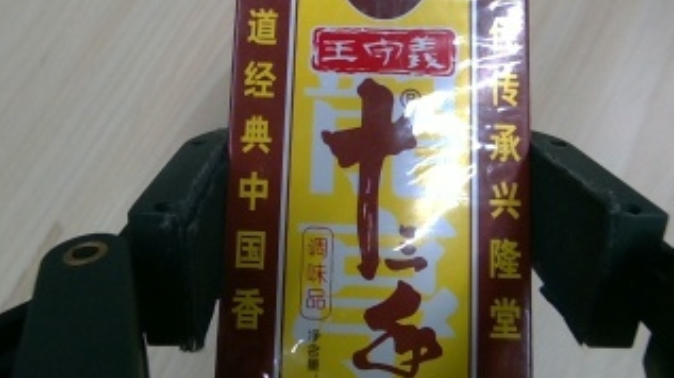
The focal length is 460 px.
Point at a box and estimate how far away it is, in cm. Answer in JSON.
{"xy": [377, 296], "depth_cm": 7.7}
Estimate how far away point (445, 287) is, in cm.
7.7
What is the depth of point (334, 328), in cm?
7.6
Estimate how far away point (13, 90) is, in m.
0.210
